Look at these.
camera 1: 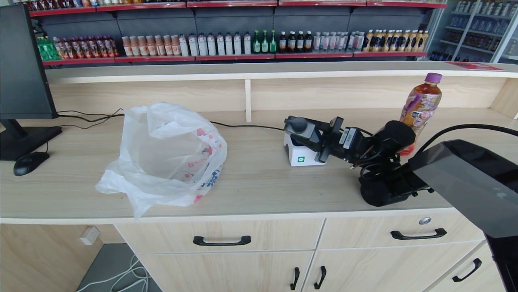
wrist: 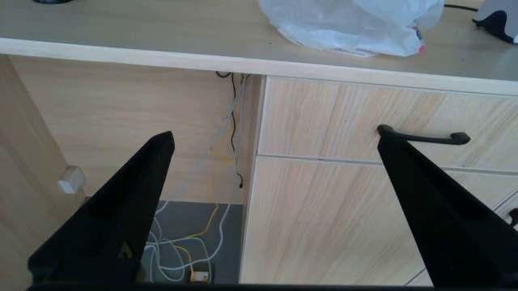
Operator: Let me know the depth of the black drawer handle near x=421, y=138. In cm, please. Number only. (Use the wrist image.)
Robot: 35.4
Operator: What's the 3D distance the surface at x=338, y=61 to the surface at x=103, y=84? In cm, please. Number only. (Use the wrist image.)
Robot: 80.1
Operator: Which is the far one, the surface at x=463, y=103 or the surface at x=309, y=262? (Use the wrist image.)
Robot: surface at x=309, y=262
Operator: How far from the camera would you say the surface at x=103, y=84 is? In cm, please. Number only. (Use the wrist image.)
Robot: 84.1
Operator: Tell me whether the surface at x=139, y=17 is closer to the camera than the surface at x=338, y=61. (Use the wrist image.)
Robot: no
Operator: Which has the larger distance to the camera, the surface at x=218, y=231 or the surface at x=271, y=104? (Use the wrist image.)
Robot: surface at x=218, y=231
